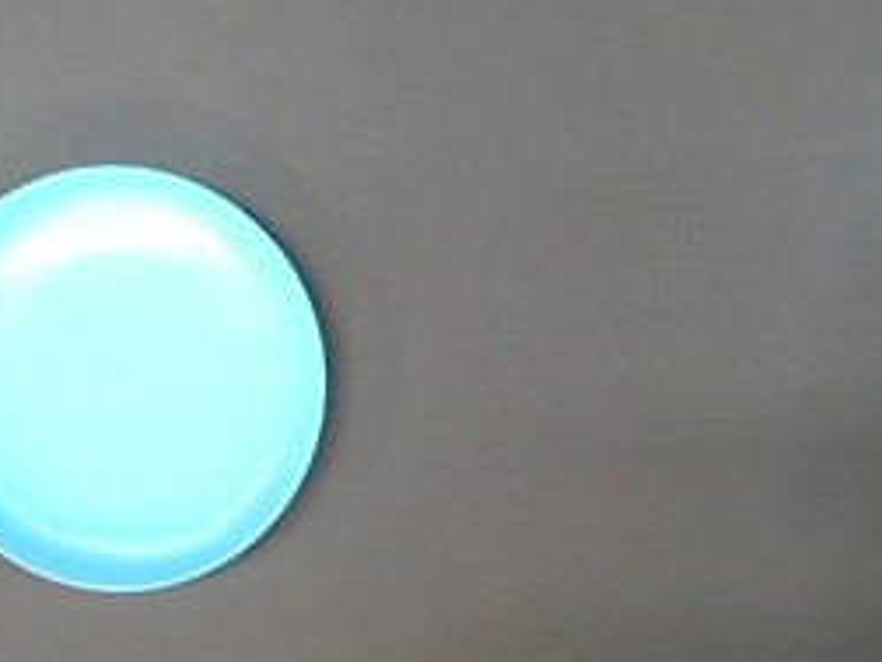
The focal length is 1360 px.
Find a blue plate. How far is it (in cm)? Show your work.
Location: (110, 355)
Edge pixels: (117, 169), (117, 590)
Size in pixels = 590 - 169 = 421 px
Real size: about 18.5 cm
Depth = focal length * real size / size in pixels = 1360 * 18.5 / 421 = 59.8 cm
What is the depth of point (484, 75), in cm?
57.7
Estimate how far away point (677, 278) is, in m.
0.583
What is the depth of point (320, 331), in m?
0.601
